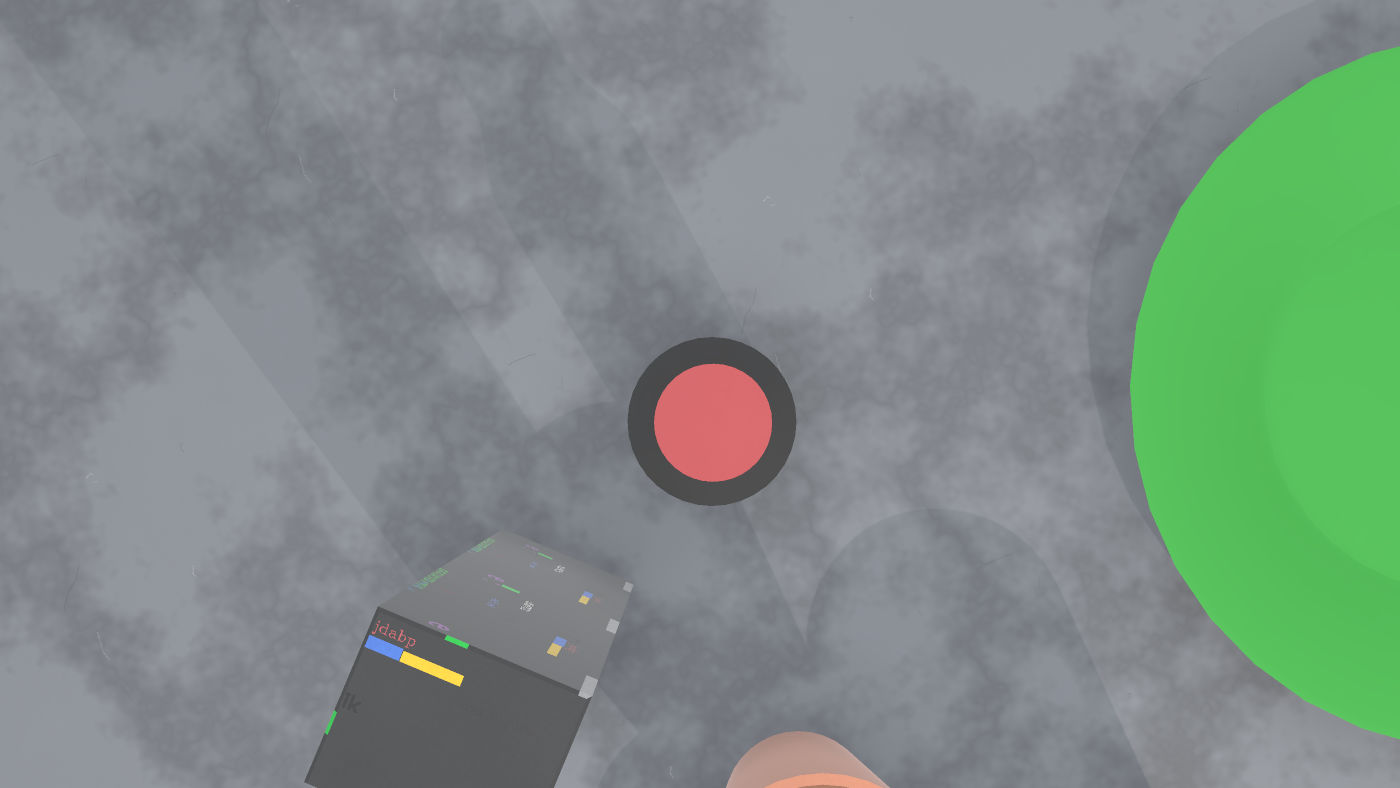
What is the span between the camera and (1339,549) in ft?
1.540

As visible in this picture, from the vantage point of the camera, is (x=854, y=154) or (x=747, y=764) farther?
(x=854, y=154)

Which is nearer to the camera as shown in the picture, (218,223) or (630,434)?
(630,434)

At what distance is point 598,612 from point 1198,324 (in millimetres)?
215

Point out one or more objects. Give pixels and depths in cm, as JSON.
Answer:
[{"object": "bottle", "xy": [711, 421], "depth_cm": 36.8}]

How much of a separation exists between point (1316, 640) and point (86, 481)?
39.9 centimetres

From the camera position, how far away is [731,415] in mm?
368

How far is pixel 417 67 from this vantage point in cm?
47.5

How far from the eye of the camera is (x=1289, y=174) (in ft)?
1.513

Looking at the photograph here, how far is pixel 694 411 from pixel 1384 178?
254mm

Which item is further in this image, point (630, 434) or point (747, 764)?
point (747, 764)

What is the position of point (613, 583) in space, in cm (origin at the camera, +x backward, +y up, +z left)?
(-45.4, -5.9, 2.7)

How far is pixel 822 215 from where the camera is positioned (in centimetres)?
47.5

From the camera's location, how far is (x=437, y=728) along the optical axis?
28.7 cm

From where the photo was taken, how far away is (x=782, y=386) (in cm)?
39.7

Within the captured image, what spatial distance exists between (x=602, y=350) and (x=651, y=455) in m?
0.090

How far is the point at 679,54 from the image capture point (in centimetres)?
47.5

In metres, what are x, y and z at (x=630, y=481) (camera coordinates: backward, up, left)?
(-0.474, -0.029, 0.023)
